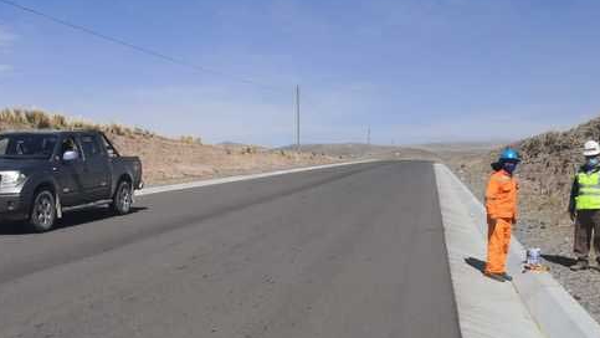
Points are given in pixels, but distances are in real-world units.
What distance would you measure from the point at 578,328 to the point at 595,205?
3804 millimetres

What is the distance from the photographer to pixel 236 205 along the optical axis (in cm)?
1769

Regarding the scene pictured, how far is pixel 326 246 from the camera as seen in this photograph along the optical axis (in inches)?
419

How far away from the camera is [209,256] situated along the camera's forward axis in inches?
370

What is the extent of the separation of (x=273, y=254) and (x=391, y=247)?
2.09m

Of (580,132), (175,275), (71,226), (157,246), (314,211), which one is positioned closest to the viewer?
(175,275)

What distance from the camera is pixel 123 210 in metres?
15.0

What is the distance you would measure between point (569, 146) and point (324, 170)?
19.2m

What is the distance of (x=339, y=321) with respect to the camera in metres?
6.12

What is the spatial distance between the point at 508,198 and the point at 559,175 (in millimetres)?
21241

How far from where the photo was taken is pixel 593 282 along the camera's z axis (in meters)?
8.36

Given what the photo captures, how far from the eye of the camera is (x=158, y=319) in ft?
19.6

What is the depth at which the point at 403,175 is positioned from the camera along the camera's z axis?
127ft

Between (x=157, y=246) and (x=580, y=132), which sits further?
(x=580, y=132)

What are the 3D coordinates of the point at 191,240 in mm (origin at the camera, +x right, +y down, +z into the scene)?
(-1810, 1196, 10905)

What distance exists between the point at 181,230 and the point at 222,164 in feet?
146

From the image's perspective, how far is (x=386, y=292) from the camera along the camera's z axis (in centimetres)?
741

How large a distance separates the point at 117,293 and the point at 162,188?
18482 millimetres

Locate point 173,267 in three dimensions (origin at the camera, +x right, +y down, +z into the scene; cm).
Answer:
(-165, 128, 845)

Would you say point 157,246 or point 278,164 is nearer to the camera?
point 157,246

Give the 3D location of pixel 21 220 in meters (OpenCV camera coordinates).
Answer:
(-5.39, 1.00, 12.52)

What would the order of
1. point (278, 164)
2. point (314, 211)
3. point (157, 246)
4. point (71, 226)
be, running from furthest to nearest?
point (278, 164) → point (314, 211) → point (71, 226) → point (157, 246)

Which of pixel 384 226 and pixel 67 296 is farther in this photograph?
pixel 384 226
